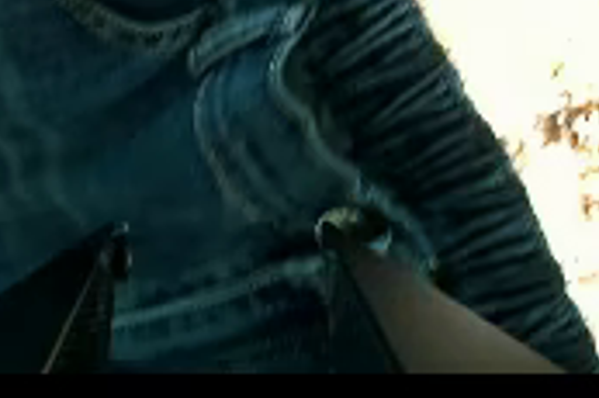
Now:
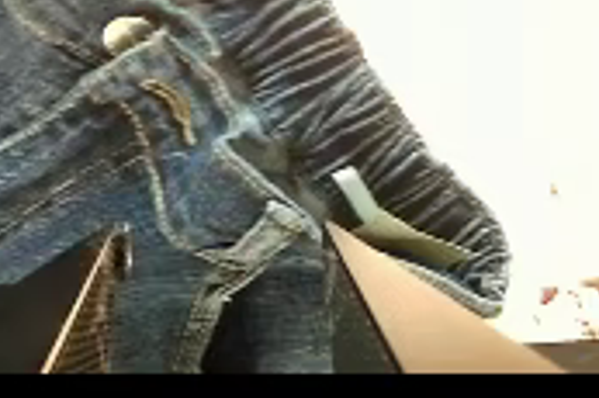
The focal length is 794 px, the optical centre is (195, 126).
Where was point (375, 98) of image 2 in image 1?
hidden
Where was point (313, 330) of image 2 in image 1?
out of view
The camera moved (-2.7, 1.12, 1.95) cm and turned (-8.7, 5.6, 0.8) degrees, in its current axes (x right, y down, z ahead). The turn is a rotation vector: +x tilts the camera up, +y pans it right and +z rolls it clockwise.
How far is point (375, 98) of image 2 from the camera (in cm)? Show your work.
In image 1: hidden, so can't triangulate
Estimated depth ≈ 24.2 cm
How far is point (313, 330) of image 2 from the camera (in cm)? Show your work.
In image 1: out of view, so can't triangulate
Estimated depth ≈ 27.8 cm
